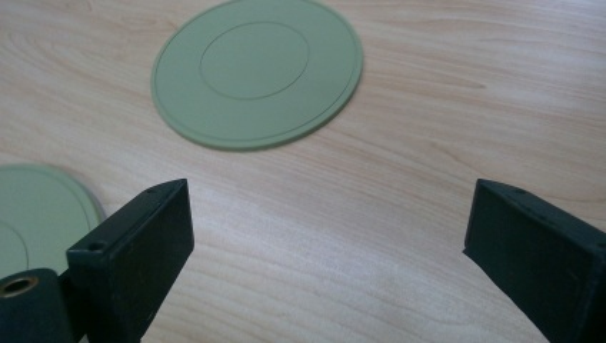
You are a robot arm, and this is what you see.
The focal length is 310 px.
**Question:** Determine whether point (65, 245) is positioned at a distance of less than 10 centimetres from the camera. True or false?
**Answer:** False.

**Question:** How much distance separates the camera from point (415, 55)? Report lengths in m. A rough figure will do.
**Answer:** 0.23 metres.

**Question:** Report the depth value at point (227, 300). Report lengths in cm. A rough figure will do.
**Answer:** 16 centimetres.

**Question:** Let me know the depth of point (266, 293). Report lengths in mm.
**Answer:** 160 millimetres.

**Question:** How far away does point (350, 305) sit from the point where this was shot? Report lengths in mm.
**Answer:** 154 millimetres.

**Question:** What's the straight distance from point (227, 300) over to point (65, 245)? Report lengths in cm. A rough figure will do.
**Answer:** 10 centimetres.

